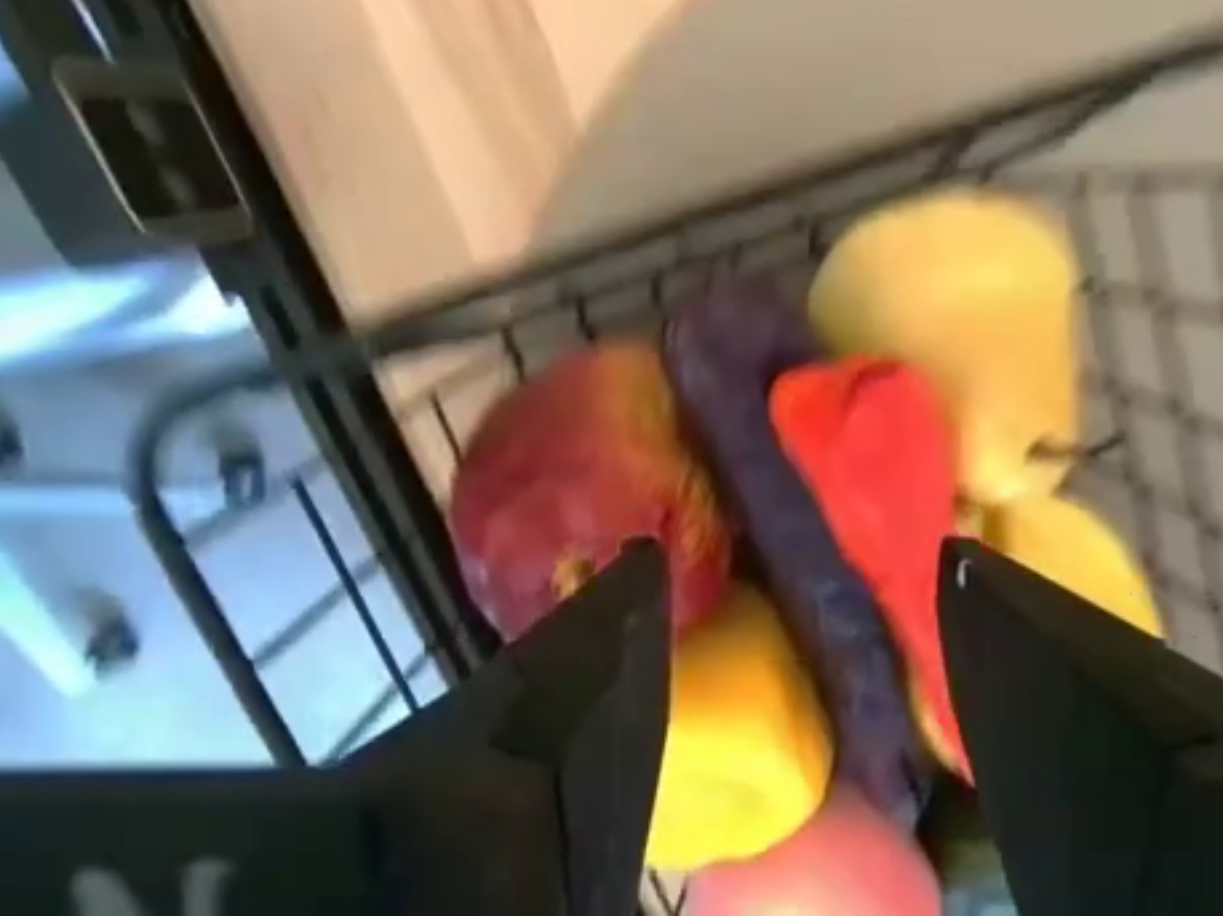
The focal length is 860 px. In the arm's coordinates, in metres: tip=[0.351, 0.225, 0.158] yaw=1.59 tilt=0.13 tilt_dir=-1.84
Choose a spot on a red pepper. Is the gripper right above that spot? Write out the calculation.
Red pepper: at (871, 476)
Where the gripper would land: (814, 412)
Offset right in the picture ≈ 0.013 m
Offset up in the picture ≈ -0.012 m
Picture right, in the arm's axes = (cos(yaw), sin(yaw)) = (cos(1.59), sin(1.59)) = (-0.019, 1.000)
Picture up, in the arm's axes = (-sin(yaw), cos(yaw)) = (-1.000, -0.019)
Move = offset right * picture right + offset up * picture up = 0.013 * (-0.019, 1.000) + (-0.012) * (-1.000, -0.019) = (0.012, 0.013) m
Target = tip + move = (0.351, 0.225) + (0.012, 0.013) = (0.363, 0.238) m
Length of the move = sqrt(0.012^2 + 0.013^2) = 0.018 m
Lined up (within 0.02 m)? 0.018 < 0.02, so yes
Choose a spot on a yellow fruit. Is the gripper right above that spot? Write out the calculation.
Yellow fruit: at (965, 292)
Where the gripper would land: (814, 412)
Offset right in the picture ≈ 0.033 m
Offset up in the picture ≈ 0.021 m
Picture right, in the arm's axes = (cos(yaw), sin(yaw)) = (cos(1.59), sin(1.59)) = (-0.019, 1.000)
Picture up, in the arm's axes = (-sin(yaw), cos(yaw)) = (-1.000, -0.019)
Move = offset right * picture right + offset up * picture up = 0.033 * (-0.019, 1.000) + 0.021 * (-1.000, -0.019) = (-0.022, 0.033) m
Target = tip + move = (0.351, 0.225) + (-0.022, 0.033) = (0.329, 0.258) m
Length of the move = sqrt((-0.022)^2 + 0.033^2) = 0.040 m
Lined up (within 0.02 m)? 0.040 >= 0.02, so no
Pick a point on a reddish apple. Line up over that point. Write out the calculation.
Reddish apple: at (580, 476)
Where the gripper would land: (814, 412)
Offset right in the picture ≈ -0.051 m
Offset up in the picture ≈ -0.018 m
Picture right, in the arm's axes = (cos(yaw), sin(yaw)) = (cos(1.59), sin(1.59)) = (-0.019, 1.000)
Picture up, in the arm's axes = (-sin(yaw), cos(yaw)) = (-1.000, -0.019)
Move = offset right * picture right + offset up * picture up = -0.051 * (-0.019, 1.000) + (-0.018) * (-1.000, -0.019) = (0.019, -0.051) m
Target = tip + move = (0.351, 0.225) + (0.019, -0.051) = (0.370, 0.174) m
Length of the move = sqrt(0.019^2 + (-0.051)^2) = 0.054 m
Lined up to begin with (within 0.02 m)? 0.054 >= 0.02, so no
